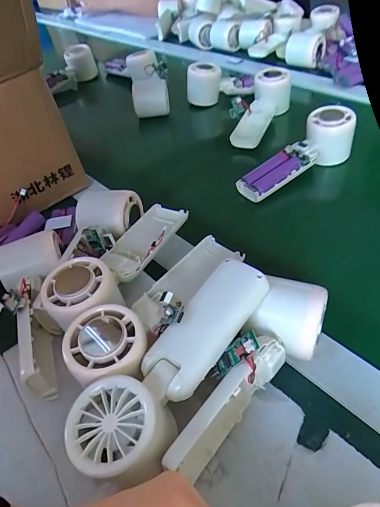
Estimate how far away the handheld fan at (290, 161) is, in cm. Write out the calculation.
Edge pixels: (254, 203), (353, 110)
Actual size ≈ 16.6 cm
Size in the image = √((353 - 254)² + (203 - 110)²) = 136 px
Focal length ≈ 370 px
Distance from the camera = focal length × actual size / size in the image = 370 × 16.6 / 136 = 45.2 cm
